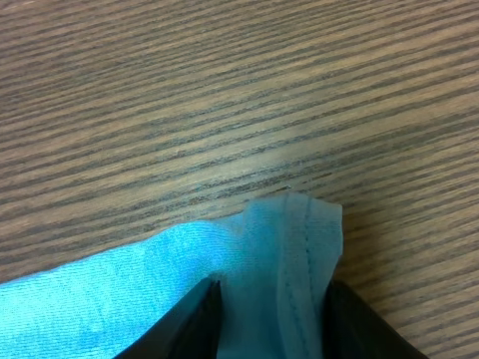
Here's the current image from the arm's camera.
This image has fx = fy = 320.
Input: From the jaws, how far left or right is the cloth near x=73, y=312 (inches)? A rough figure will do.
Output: Probably 2 inches to the left.
